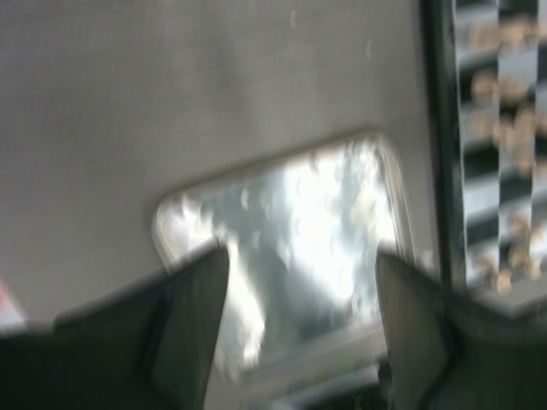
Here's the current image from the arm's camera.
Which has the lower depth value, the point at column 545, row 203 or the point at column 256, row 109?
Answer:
That's the point at column 256, row 109.
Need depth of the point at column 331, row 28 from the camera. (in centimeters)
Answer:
Maybe 25.1 cm.
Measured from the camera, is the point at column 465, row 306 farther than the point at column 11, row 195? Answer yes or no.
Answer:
No
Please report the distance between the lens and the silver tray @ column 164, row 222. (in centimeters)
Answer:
It's roughly 28.6 cm from the lens.
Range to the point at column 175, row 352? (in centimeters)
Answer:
Estimated at 9.2 cm.
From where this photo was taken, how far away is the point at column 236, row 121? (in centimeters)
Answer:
I'd estimate 26.7 cm.
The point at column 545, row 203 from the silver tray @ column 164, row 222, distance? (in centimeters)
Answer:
31.5 cm
